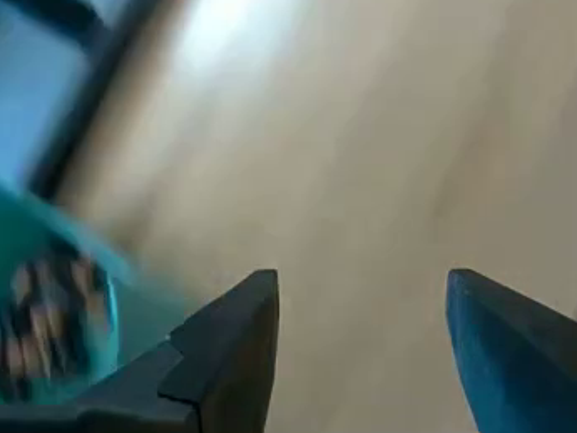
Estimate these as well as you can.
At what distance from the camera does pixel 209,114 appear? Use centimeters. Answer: 32.8 centimeters
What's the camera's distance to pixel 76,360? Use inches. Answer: 12.8 inches
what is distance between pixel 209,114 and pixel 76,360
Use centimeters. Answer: 16.4 centimeters
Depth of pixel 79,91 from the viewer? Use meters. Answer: 0.378 meters
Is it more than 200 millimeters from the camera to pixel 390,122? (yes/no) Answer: yes
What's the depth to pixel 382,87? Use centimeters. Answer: 26.7 centimeters
